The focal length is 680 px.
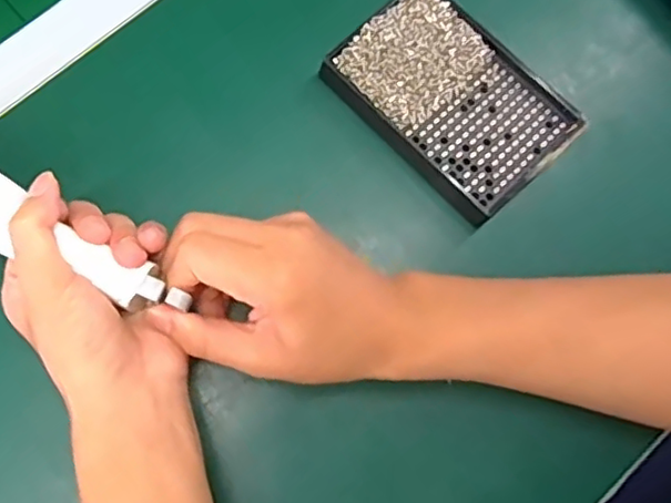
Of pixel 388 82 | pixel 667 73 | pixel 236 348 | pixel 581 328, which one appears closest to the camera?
pixel 236 348

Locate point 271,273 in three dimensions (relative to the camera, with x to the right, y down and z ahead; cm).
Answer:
(-3.0, 0.9, 30.3)

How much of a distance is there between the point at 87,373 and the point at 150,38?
231 millimetres

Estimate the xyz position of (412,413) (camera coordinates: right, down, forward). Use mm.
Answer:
(39, 88, 389)

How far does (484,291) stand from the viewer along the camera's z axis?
1.198 ft

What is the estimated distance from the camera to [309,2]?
0.433m

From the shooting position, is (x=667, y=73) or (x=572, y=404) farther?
(x=667, y=73)

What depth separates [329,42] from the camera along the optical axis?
1.412 ft

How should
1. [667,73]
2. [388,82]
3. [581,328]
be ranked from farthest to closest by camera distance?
[667,73] > [388,82] > [581,328]

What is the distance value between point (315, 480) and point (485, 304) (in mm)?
134

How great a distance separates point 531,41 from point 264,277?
27.5 cm

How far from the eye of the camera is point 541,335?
0.366m

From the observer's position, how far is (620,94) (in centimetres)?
44.8

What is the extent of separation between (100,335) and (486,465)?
220mm

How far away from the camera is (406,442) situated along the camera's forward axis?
1.275 ft

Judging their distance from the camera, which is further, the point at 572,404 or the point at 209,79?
the point at 209,79

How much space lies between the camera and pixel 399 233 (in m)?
0.419

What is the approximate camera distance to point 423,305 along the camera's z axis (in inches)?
13.95

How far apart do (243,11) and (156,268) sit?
0.192m

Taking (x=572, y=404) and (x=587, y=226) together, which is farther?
(x=587, y=226)

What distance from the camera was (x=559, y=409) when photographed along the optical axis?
0.382 m

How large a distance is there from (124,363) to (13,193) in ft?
0.336

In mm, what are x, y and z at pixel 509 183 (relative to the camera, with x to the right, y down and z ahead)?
(99, -41, 411)
